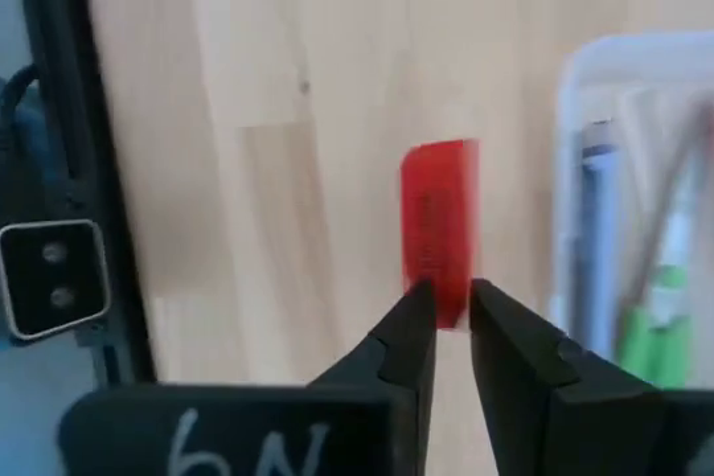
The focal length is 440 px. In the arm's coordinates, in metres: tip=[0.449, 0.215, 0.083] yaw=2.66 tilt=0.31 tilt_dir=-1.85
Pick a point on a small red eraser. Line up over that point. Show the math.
Small red eraser: pixel (438, 217)
Going straight down, the gripper lands at: (450, 313)
Error right in the image: about -0.004 m
Error up in the image: about 0.024 m
Image right, in the arm's axes = (cos(yaw), sin(yaw)) = (cos(2.66), sin(2.66)) = (-0.886, 0.463)
Image up, in the arm's axes = (-sin(yaw), cos(yaw)) = (-0.463, -0.886)
Move = error right * image right + error up * image up = -0.004 * (-0.886, 0.463) + 0.024 * (-0.463, -0.886) = (-0.008, -0.023) m
New position = tip + move = (0.449, 0.215) + (-0.008, -0.023) = (0.441, 0.192) m
Length of the move = sqrt((-0.008)^2 + (-0.023)^2) = 0.024 m
Lined up to begin with (within 0.02 m)? 0.024 >= 0.02, so no
